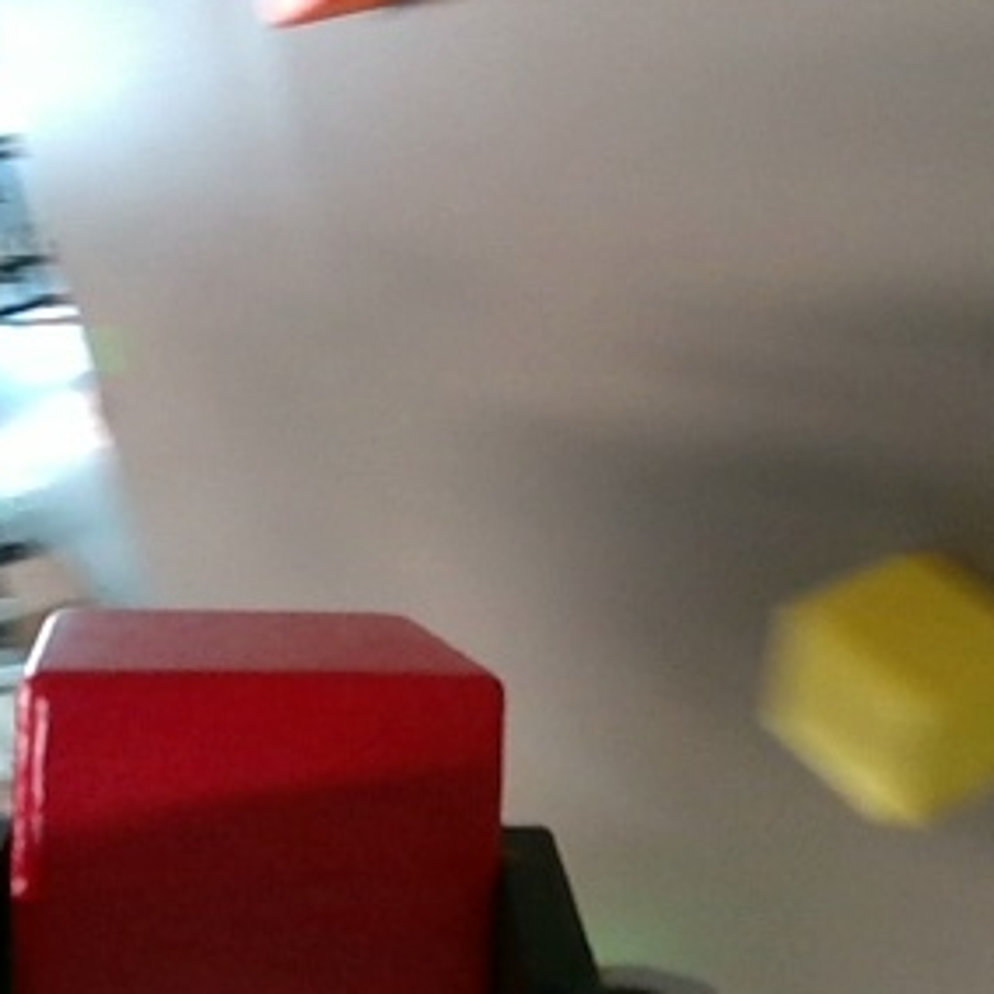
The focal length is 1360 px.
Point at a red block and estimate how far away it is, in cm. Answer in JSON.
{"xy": [257, 799], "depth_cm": 13.8}
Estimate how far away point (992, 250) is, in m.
0.338
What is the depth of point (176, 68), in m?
0.857
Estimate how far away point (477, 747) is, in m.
0.141
